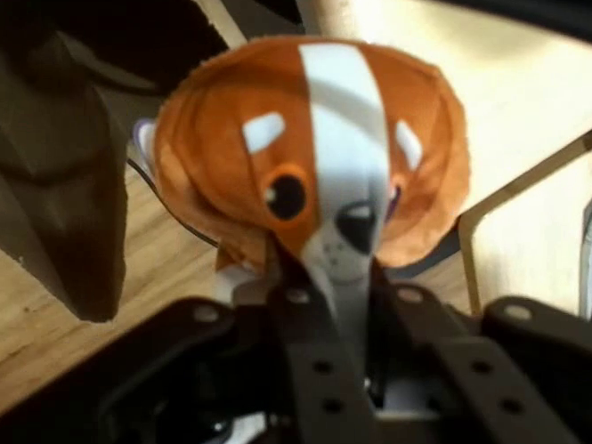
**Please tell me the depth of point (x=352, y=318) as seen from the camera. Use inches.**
Its depth is about 5.6 inches.

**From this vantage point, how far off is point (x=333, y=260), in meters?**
I'd say 0.141 meters.

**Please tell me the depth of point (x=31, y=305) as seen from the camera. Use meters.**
Maybe 1.244 meters.

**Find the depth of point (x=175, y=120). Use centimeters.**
15.4 centimeters.

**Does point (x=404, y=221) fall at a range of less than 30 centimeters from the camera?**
Yes

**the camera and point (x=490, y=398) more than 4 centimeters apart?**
Yes

